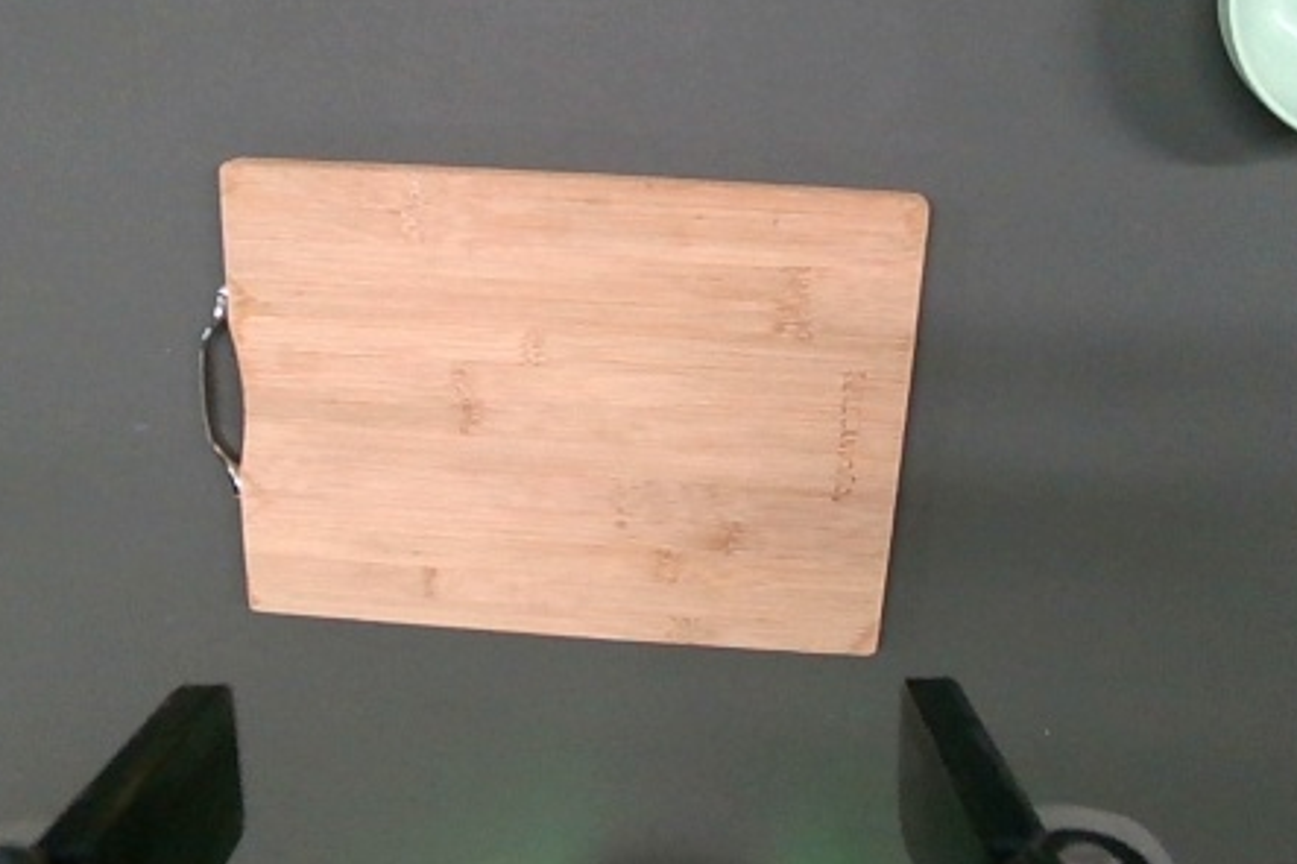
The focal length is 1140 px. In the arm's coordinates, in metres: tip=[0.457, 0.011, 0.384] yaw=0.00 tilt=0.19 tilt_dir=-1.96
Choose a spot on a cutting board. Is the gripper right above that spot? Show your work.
Cutting board: pixel (572, 405)
Going straight down, the gripper lands at: (679, 249)
Gap right in the picture: about -0.053 m
Gap up in the picture: about -0.078 m
Picture right, in the arm's axes = (cos(yaw), sin(yaw)) = (cos(0.00), sin(0.00)) = (1.000, 0.000)
Picture up, in the arm's axes = (-sin(yaw), cos(yaw)) = (0.000, 1.000)
Move = gap right * picture right + gap up * picture up = -0.053 * (1.000, 0.000) + (-0.078) * (0.000, 1.000) = (-0.053, -0.078) m
New position = tip + move = (0.457, 0.011) + (-0.053, -0.078) = (0.404, -0.067) m
Distance to move = sqrt((-0.053)^2 + (-0.078)^2) = 0.094 m
Lined up (within 0.02 m)? 0.094 >= 0.02, so no
